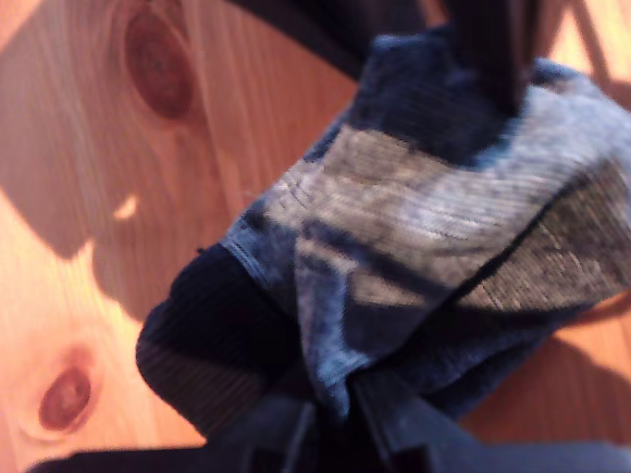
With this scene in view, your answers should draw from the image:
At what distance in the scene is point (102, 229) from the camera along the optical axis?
0.160 metres

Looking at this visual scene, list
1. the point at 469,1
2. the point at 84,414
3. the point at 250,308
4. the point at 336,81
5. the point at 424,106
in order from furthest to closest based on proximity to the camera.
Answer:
the point at 84,414, the point at 336,81, the point at 250,308, the point at 424,106, the point at 469,1

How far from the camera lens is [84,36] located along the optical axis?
0.161 metres

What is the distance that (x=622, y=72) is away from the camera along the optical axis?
11.9cm

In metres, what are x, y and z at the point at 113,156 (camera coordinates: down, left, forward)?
(-0.025, 0.063, 0.158)

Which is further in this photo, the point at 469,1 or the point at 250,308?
the point at 250,308

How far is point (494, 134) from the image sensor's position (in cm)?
9.1

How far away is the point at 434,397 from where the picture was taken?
0.384 feet

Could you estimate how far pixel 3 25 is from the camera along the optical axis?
0.555ft

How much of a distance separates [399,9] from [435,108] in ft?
0.070

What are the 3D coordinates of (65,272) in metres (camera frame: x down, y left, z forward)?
(0.012, 0.081, 0.164)

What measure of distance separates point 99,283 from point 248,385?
7.0 centimetres

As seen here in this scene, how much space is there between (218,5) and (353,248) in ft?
0.309

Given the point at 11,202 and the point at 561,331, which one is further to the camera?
the point at 11,202

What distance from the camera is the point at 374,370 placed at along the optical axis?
108 millimetres

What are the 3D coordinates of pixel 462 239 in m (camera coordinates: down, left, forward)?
(0.001, -0.026, 0.087)

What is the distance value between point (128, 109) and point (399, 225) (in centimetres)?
10.6

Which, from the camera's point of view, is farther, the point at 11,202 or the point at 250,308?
the point at 11,202

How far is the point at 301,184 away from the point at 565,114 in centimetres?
5.5

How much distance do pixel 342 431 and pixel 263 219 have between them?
0.171 ft

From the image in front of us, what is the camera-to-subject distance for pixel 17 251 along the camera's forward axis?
169mm

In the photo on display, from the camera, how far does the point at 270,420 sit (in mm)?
89

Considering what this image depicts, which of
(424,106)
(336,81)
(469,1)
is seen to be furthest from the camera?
(336,81)
